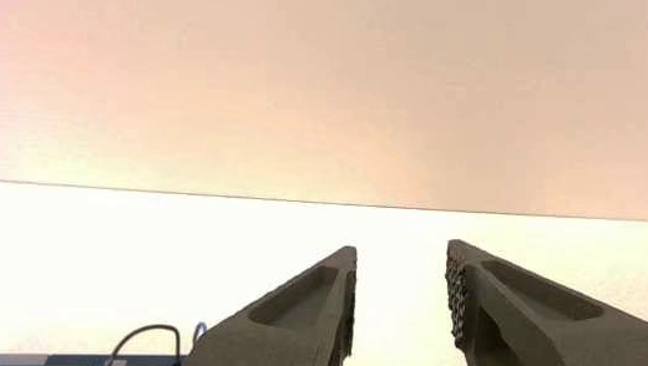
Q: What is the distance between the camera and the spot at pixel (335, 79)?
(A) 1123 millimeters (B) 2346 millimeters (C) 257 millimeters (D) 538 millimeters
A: D
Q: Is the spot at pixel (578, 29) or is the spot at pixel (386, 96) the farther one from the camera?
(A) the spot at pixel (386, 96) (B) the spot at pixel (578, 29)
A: A
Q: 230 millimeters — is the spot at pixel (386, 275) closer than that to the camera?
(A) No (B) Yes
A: A
